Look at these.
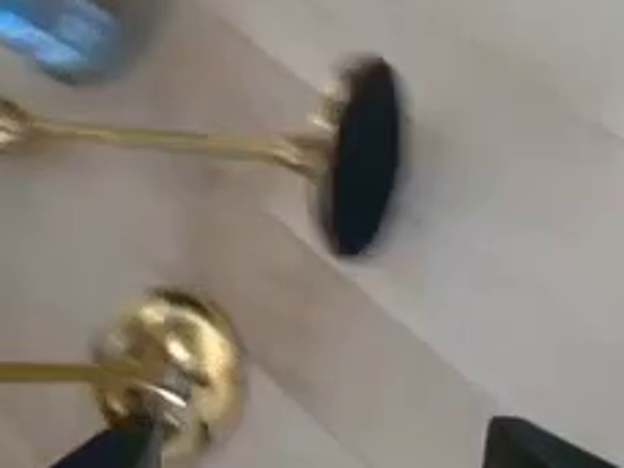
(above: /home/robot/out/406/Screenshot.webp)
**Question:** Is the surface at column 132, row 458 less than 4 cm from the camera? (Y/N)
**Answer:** N

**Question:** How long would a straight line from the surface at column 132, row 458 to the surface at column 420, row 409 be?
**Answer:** 23.2 cm

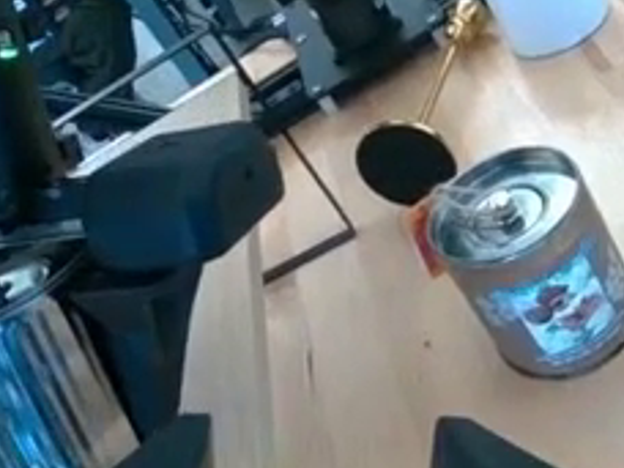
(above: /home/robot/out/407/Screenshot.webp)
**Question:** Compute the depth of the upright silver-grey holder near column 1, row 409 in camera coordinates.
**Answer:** 25.8 cm

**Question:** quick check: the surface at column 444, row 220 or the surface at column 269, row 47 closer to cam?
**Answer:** the surface at column 444, row 220

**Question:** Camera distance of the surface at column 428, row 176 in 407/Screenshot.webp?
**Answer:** 58.6 cm

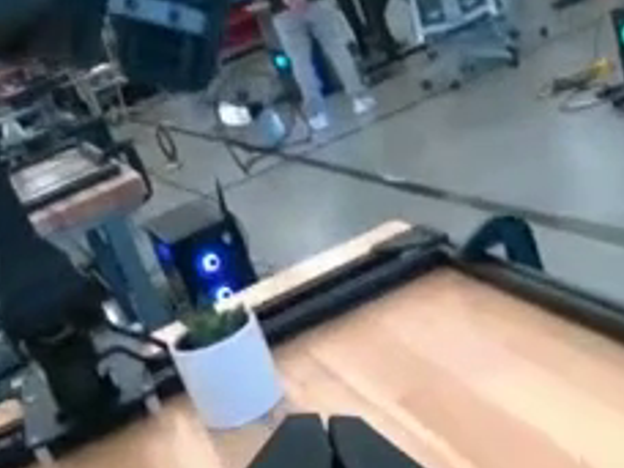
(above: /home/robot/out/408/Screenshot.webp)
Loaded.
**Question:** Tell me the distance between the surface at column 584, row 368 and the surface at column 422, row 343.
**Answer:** 15.0 cm

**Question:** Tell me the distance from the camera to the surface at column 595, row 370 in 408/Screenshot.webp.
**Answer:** 60.9 cm

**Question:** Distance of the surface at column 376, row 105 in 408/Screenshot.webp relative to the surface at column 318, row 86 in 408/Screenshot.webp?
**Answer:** 41.2 cm

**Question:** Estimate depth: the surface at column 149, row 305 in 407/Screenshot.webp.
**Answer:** 26.0 cm

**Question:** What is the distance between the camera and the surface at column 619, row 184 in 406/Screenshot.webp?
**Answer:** 30.1 cm

